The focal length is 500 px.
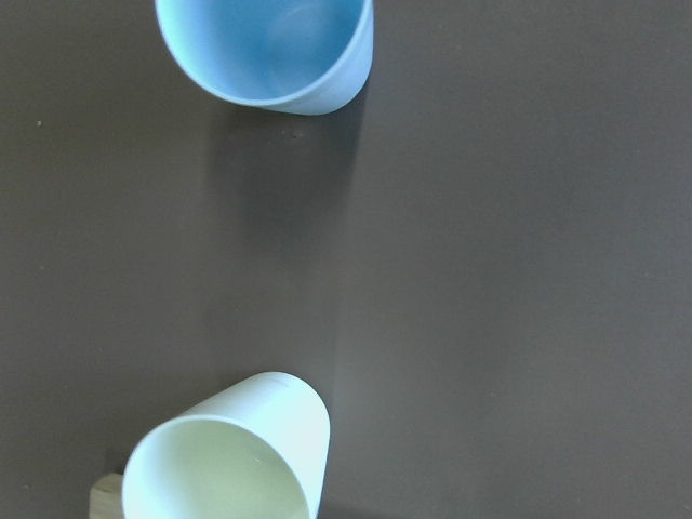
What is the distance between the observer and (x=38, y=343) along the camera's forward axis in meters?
0.291

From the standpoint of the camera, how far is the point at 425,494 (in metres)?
0.260

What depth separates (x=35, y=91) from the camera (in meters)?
0.275

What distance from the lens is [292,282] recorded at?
0.857ft

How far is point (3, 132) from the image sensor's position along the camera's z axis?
0.281 meters

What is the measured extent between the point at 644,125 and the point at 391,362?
0.534ft

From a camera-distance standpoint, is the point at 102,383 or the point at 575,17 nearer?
the point at 575,17

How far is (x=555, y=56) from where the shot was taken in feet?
0.755

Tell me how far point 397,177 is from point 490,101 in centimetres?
5.6

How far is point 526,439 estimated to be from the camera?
24.9cm

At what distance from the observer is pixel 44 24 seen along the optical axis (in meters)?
0.270

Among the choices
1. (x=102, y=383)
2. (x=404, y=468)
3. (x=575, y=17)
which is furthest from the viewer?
(x=102, y=383)

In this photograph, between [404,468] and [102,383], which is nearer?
[404,468]

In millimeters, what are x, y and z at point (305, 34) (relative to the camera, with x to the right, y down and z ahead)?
(-21, -111, 247)

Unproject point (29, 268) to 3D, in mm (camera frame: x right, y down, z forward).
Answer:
(-183, 6, 287)

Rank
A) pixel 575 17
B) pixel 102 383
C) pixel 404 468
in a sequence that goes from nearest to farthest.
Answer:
1. pixel 575 17
2. pixel 404 468
3. pixel 102 383

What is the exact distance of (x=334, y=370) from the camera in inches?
10.31

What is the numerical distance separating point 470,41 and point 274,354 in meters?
0.184

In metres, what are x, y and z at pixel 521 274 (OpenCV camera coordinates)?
(0.084, 0.008, 0.242)

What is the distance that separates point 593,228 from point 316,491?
0.170m

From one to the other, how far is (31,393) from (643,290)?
33.7 centimetres

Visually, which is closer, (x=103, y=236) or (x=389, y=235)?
(x=389, y=235)

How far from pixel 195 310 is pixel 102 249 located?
63 mm
